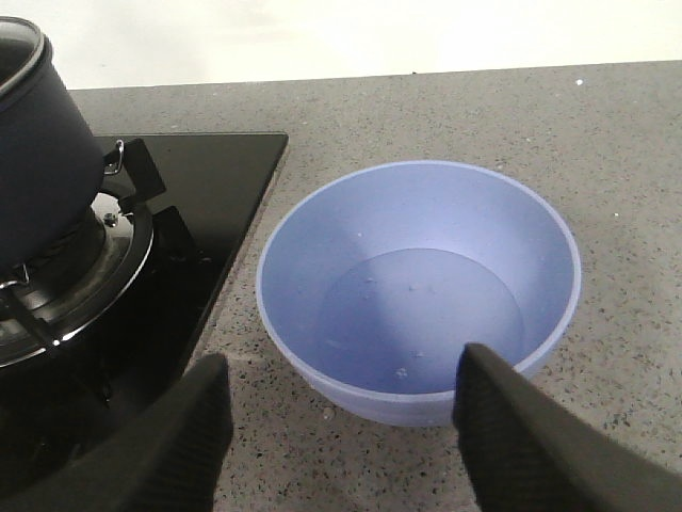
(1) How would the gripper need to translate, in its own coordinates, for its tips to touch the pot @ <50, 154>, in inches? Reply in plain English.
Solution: The end effector reaches the pot @ <50, 154> with its fingertips after moving 6.3 inches to the left, 0.6 inches up and 7.5 inches forward.
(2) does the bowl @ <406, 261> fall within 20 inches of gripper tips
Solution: Yes.
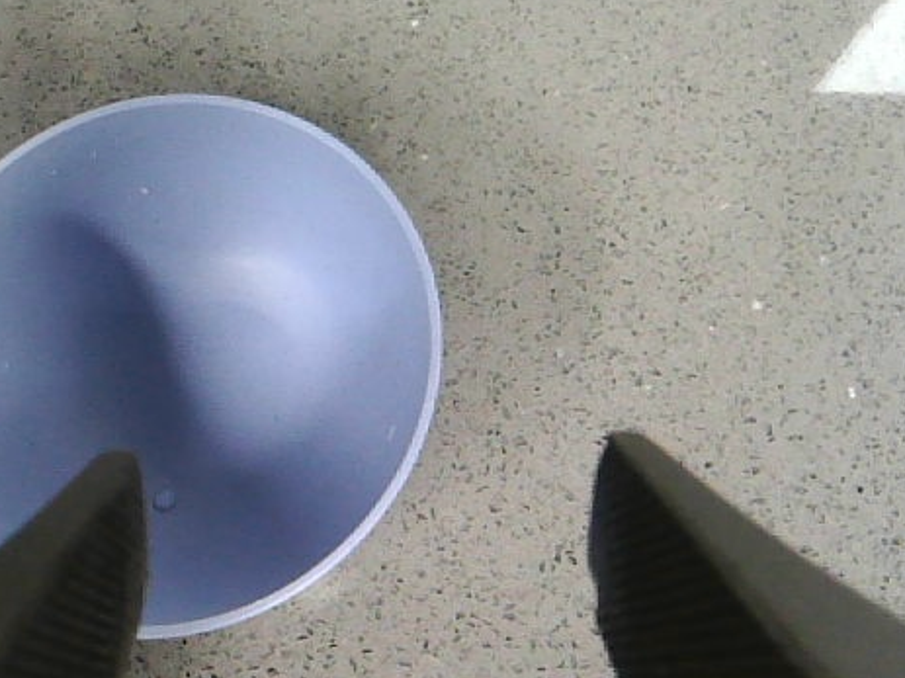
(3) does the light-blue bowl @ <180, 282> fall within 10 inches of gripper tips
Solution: Yes.
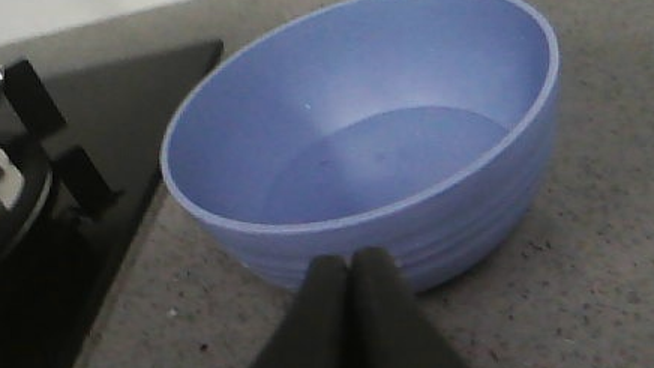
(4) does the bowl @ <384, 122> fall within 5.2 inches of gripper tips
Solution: No.
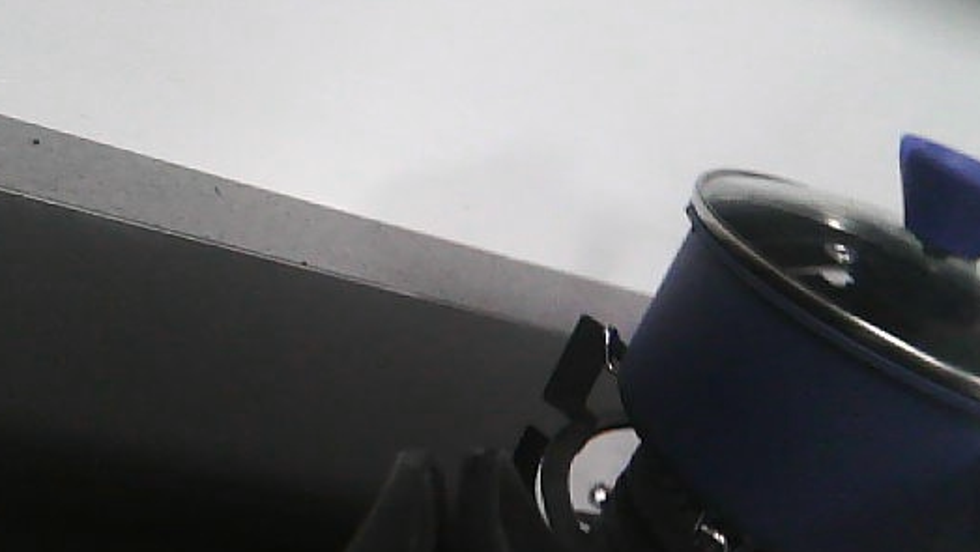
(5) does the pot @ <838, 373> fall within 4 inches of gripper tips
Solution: No.
